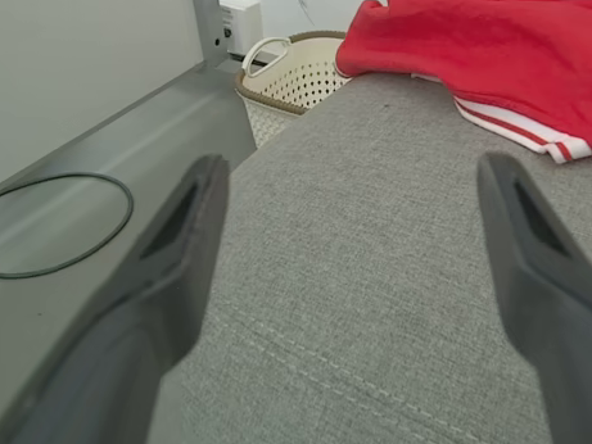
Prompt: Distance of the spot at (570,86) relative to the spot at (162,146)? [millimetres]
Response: About 711 mm, straight-line.

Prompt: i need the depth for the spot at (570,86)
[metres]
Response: Roughly 0.295 m.

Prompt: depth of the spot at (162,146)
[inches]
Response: It's about 36.4 in away.

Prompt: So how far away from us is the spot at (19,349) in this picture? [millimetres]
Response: Around 638 mm.

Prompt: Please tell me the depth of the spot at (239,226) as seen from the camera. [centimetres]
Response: Estimated at 29.8 cm.

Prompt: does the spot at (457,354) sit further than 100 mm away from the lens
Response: yep

